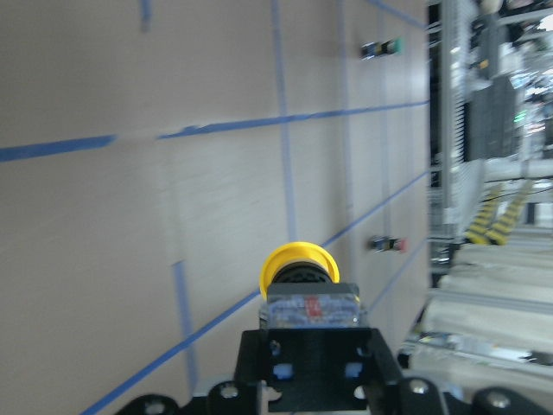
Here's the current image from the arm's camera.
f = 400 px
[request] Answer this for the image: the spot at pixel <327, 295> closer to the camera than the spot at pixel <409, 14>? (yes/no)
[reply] Yes
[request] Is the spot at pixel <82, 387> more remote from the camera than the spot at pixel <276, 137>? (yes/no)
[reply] No
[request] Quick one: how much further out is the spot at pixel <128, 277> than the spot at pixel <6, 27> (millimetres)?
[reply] 100
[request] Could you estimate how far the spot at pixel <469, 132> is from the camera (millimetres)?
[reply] 2043
